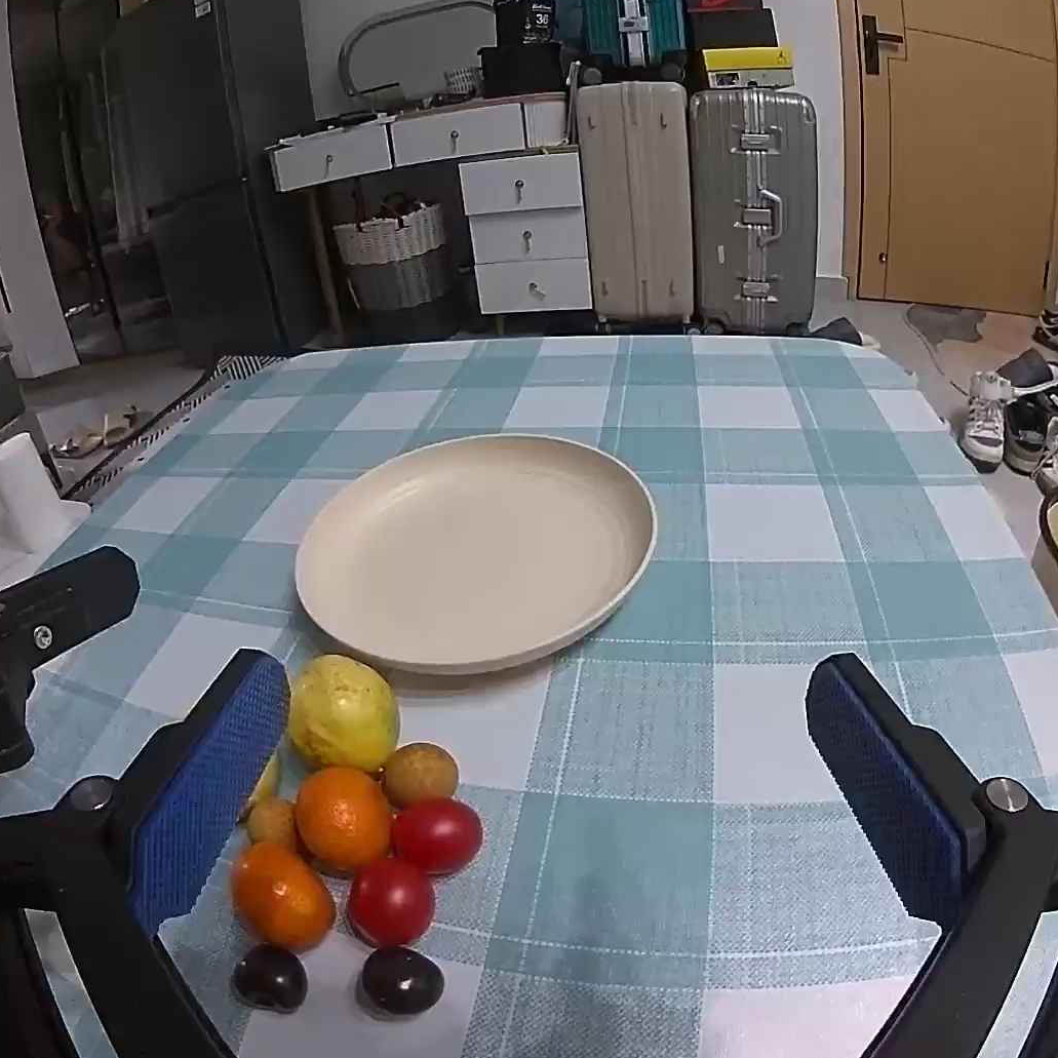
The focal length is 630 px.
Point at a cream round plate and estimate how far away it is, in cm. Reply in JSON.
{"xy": [469, 556], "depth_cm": 34.9}
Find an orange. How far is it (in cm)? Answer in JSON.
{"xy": [281, 899], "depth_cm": 15.9}
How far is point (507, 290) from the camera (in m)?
1.814
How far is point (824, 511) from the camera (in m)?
0.355
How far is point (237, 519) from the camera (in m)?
0.413
